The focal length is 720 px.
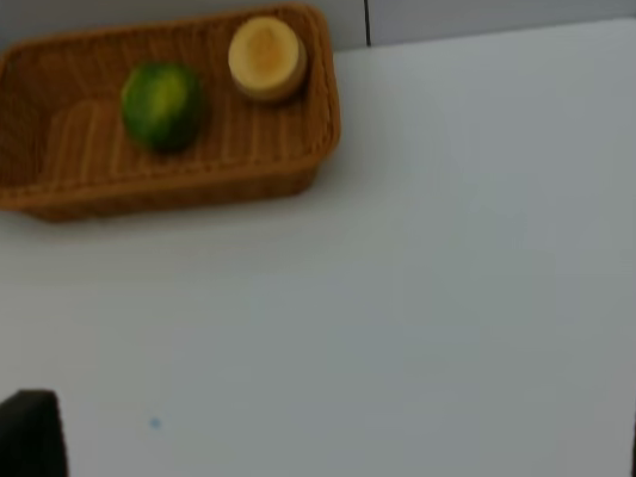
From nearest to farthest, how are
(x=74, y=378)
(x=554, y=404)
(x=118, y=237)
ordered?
(x=554, y=404), (x=74, y=378), (x=118, y=237)

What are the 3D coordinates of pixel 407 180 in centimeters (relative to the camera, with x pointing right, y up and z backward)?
(7.3, 4.7, -58.5)

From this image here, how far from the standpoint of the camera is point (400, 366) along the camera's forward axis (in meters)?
0.486

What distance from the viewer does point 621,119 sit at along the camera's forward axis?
597 mm

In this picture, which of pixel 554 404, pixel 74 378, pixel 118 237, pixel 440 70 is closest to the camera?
pixel 554 404

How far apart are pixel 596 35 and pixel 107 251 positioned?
1.556ft

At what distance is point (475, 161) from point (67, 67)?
1.235ft

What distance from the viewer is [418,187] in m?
0.578

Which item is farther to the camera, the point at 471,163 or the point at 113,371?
the point at 471,163

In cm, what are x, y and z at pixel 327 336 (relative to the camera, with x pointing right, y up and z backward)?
(0.7, -6.9, -50.6)

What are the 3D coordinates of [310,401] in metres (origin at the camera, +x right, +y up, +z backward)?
(-0.005, -0.108, -0.478)

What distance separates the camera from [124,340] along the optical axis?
1.719 ft

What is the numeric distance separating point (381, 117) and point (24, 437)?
552 millimetres

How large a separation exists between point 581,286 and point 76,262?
1.252 feet

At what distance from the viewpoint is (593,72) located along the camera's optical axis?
2.083ft

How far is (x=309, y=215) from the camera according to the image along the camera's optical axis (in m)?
0.575

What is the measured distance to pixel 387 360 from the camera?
48.9cm

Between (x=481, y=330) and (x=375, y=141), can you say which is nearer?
(x=481, y=330)

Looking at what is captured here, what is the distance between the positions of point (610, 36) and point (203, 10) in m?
0.371

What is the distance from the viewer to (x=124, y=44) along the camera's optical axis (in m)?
0.647

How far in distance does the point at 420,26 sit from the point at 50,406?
61.7 centimetres

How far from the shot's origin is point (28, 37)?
67.3cm

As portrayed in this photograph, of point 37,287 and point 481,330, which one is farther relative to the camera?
point 37,287
